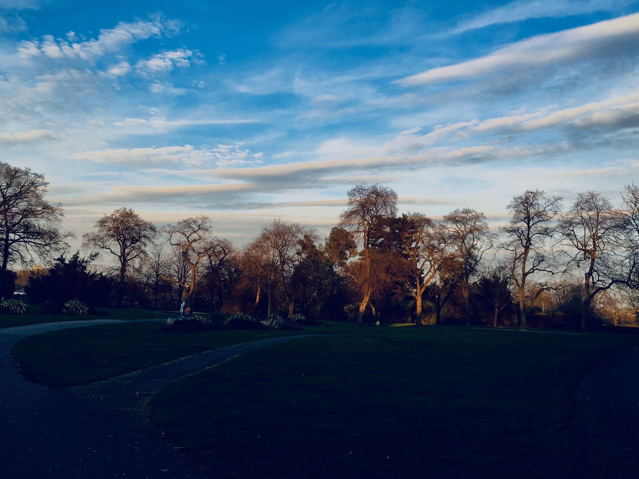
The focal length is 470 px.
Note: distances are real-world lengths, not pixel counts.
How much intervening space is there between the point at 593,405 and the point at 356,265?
35.1 metres

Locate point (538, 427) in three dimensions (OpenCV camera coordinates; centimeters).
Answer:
(343, 294, 742)

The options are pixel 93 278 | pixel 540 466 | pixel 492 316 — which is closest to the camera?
pixel 540 466

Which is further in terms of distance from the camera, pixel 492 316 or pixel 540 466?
pixel 492 316

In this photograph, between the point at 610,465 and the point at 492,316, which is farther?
the point at 492,316

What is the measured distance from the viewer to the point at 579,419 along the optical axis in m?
8.02

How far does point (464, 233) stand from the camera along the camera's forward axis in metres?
50.4

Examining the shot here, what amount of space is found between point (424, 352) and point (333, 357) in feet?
13.4

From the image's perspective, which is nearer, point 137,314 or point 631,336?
point 631,336

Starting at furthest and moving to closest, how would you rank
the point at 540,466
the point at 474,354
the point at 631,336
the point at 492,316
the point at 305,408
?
1. the point at 492,316
2. the point at 631,336
3. the point at 474,354
4. the point at 305,408
5. the point at 540,466

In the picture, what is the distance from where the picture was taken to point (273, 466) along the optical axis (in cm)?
542

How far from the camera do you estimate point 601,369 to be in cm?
1415

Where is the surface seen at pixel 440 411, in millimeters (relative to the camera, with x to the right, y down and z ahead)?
(2109, 3005, 8264)

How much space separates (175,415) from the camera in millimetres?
7556

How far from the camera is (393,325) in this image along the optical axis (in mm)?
46463

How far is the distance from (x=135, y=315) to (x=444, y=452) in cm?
3350

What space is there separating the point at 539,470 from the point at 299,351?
11902mm

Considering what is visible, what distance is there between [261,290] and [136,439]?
4587 cm

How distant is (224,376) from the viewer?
11.3m

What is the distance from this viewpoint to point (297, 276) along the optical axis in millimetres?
50376

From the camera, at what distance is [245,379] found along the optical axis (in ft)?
36.2

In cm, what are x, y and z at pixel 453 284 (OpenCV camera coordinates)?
(1560, 522, 5518)

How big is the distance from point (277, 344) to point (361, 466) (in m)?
13.8
